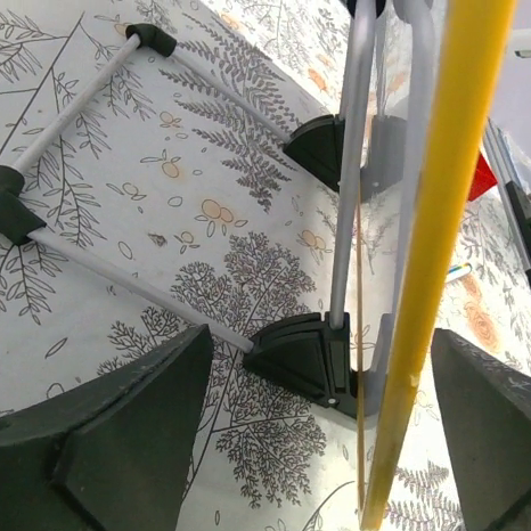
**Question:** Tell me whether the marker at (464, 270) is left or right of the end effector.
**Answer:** Easy: right.

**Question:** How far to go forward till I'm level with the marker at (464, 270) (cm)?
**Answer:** About 16.2 cm, forward only.

